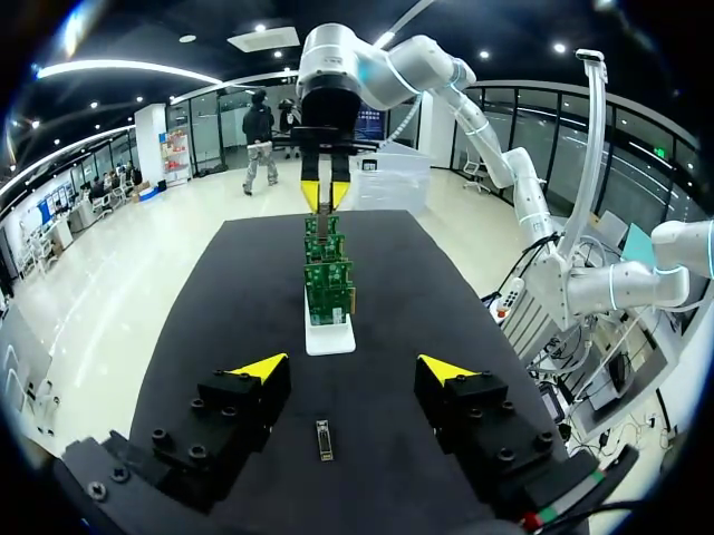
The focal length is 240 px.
Operator: How far from the camera would you say the spot at (x=517, y=239) is? Tell me briefly.
Robot: Roughly 257.8 cm from the viewpoint.
Operator: What's the distance from my viewpoint to the spot at (x=380, y=223)? Tell me briefly.
Robot: 77.2 cm, roughly.
Operator: How far is the spot at (x=189, y=310) away from the spot at (x=359, y=206)? Tell me briefly.
Robot: That's roughly 228.7 cm.
Operator: how far is the spot at (x=266, y=231) from the spot at (x=500, y=169) in real life
Tell me briefly.
Robot: Somewhere around 81.3 cm.
Operator: So how far away from us is the spot at (x=189, y=310) in this picture? Tell me briefly.
Robot: The camera is 40.4 cm from the spot at (x=189, y=310).
Operator: Estimate the distance from the camera to the spot at (x=266, y=231). Tell me briefly.
Robot: The depth is 70.1 cm.
Operator: Tell me how far into the scene the spot at (x=359, y=206) sits, measured from the camera. Tell me briefly.
Robot: The depth is 251.6 cm.
Operator: how far away is the spot at (x=500, y=169) from the camera in this shot
Tell me briefly.
Robot: Around 64.6 cm.
